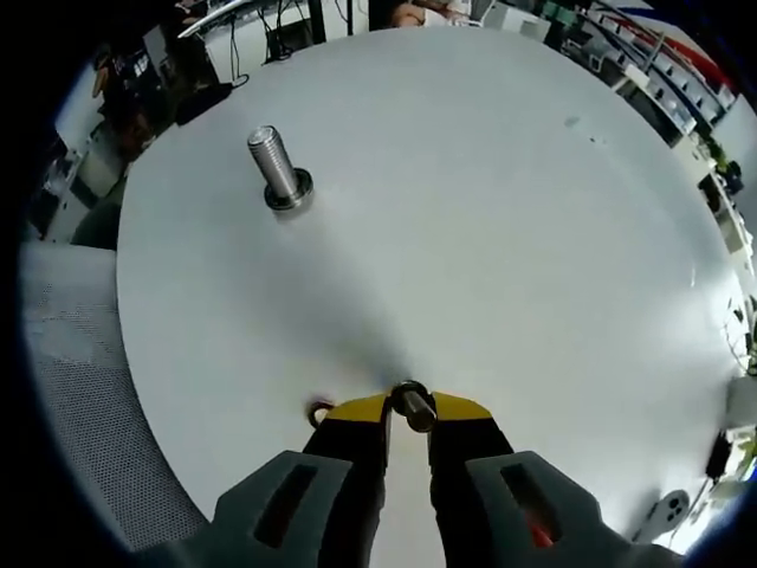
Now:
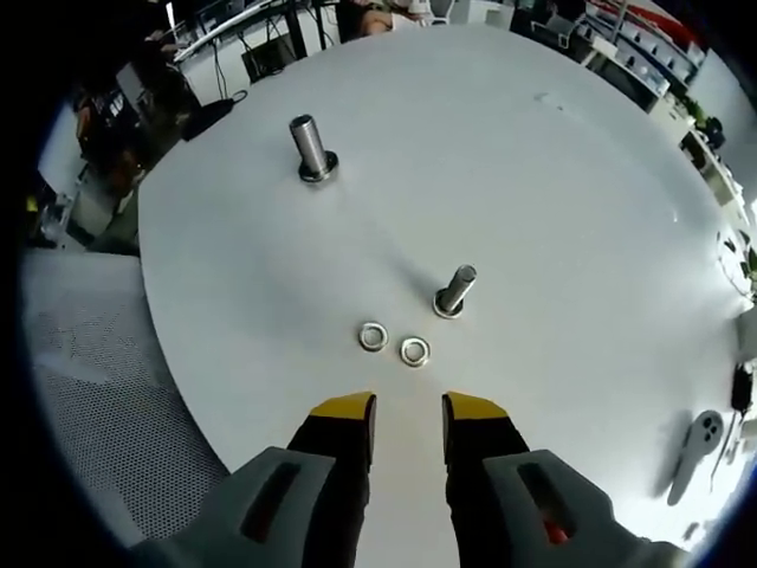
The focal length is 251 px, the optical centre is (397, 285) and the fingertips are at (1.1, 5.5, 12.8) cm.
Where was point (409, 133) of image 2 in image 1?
[412, 150]
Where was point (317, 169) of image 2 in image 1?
[286, 194]
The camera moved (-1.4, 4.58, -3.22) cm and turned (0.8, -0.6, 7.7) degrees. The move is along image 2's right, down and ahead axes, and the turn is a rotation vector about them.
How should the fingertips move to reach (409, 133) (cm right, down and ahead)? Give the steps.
Match in image 1: (412, 150)
Lens distortion: too large to triangulate
Estimated depth ≈ 21.3 cm
Right of the camera ≈ 1.2 cm
Down from the camera ≈ -14.9 cm
Offset = (right, down, depth) − fingertips = (1.2, -14.9, 21.3) − (1.1, 5.5, 12.8) = (0.1, -20.4, 8.5) cm
If I closed now, would that point be between the fingertips? no
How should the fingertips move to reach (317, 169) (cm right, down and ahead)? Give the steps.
Match in image 1: (286, 194)
Lens distortion: too large to triangulate
Estimated depth ≈ 17.4 cm
Right of the camera ≈ -6.3 cm
Down from the camera ≈ -9.0 cm
Offset = (right, down, depth) − fingertips = (-6.3, -9.0, 17.4) − (1.1, 5.5, 12.8) = (-7.4, -14.5, 4.6) cm
If I closed now, would that point be between the fingertips? no
